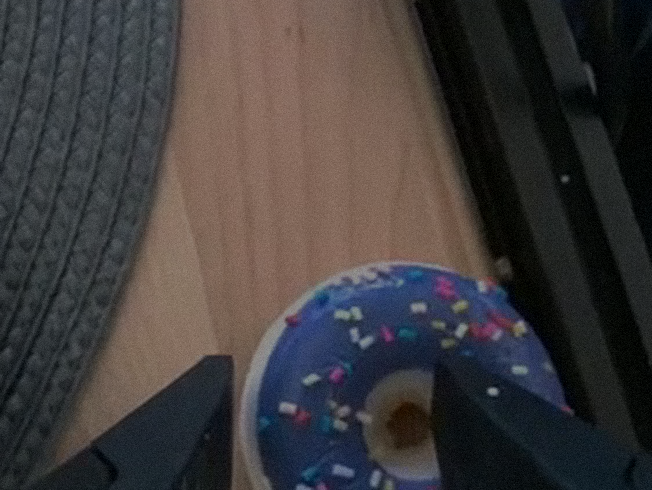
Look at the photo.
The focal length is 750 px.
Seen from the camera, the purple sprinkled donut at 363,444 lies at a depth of 4.6 inches.
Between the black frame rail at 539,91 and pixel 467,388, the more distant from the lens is the black frame rail at 539,91.
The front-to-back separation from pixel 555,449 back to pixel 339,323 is 1.6 inches.
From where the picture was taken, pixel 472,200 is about 5.8 inches away.
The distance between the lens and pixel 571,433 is 3.2 inches.
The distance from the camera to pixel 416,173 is 5.8 inches.
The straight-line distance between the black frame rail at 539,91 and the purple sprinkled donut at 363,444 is 2.9 inches.
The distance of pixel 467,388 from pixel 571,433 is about 0.6 inches.
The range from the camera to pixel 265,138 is 5.7 inches.
